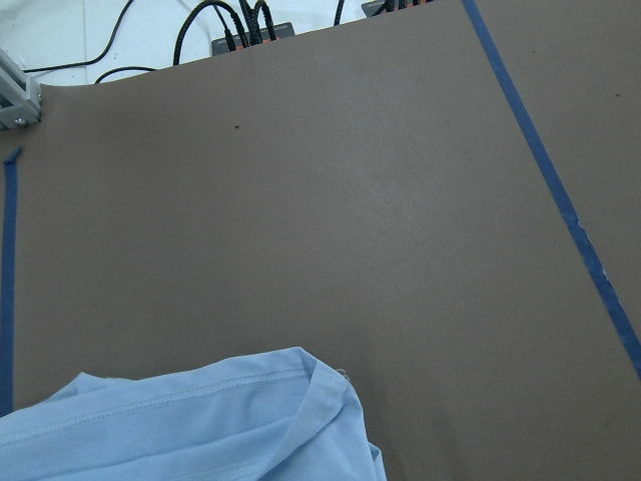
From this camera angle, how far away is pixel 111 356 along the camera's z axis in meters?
0.310

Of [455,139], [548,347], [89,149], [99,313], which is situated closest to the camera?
[548,347]

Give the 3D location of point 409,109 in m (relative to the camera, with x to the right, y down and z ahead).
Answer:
(0.069, -0.102, 0.365)

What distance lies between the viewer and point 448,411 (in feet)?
0.920

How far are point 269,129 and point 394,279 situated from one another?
0.510ft

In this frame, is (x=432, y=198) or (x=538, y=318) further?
(x=432, y=198)

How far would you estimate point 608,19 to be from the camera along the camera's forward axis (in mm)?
382

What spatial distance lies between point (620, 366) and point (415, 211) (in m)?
0.159

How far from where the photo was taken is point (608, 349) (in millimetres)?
286

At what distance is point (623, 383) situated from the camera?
0.278 metres

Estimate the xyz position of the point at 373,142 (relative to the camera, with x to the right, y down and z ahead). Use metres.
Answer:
(0.040, -0.074, 0.357)

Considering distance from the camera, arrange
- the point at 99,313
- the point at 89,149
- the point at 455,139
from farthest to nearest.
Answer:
the point at 89,149 > the point at 455,139 > the point at 99,313

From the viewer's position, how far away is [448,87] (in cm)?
37.0

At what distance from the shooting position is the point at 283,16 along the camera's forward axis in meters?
0.552

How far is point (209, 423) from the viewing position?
28.7 centimetres

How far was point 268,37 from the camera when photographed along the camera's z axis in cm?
51.3

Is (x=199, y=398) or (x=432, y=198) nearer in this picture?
(x=199, y=398)

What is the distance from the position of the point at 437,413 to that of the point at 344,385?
59 mm

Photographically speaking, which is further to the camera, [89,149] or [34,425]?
[89,149]

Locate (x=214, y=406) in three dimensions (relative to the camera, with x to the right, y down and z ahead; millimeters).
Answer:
(-67, 105, 291)

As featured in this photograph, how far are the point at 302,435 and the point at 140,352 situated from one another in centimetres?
12.2

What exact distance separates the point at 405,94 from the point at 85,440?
334 mm

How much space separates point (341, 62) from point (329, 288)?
0.196 m
